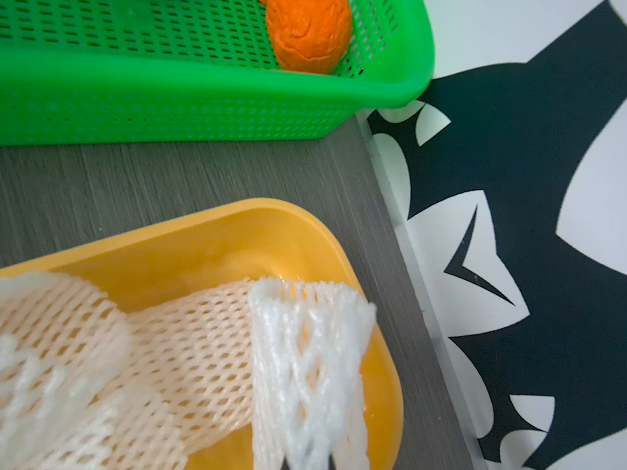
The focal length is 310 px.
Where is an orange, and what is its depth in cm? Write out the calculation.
Pixel: (307, 21)
Edge pixels: (269, 34), (351, 34)
Size in the image = 351 − 269 = 82 px
Physical size ≈ 6.5 cm
Distance from the camera = focal length × physical size / size in the image = 310 × 6.5 / 82 = 24.6 cm
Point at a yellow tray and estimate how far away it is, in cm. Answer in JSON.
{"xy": [254, 238], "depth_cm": 19.9}
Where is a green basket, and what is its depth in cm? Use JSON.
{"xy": [3, 70], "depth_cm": 11.0}
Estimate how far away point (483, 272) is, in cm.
28.5
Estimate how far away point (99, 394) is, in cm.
12.8
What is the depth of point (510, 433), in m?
0.294
